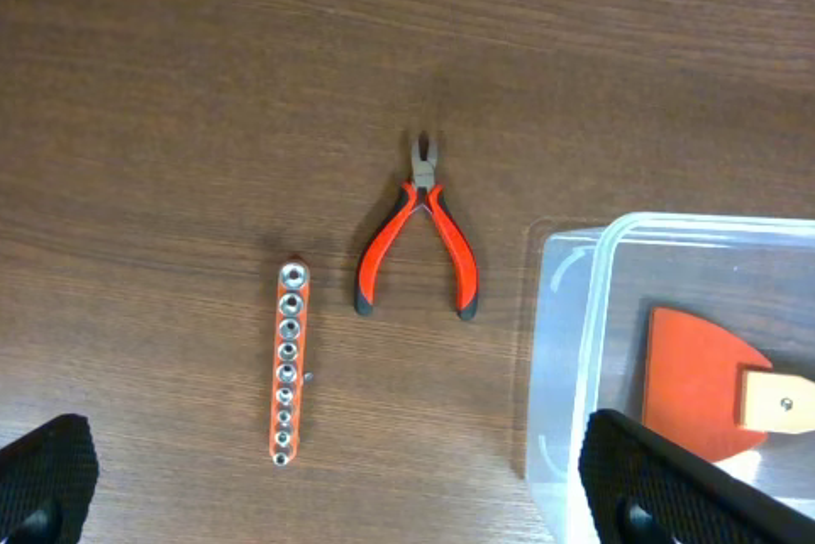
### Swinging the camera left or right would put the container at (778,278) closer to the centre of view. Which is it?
right

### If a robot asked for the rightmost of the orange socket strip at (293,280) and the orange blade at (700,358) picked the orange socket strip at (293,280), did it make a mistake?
yes

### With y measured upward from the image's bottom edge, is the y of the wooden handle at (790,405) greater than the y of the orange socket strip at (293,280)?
no

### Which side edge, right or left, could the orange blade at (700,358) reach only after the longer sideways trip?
left

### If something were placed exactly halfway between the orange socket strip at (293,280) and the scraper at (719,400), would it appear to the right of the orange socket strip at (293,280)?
yes

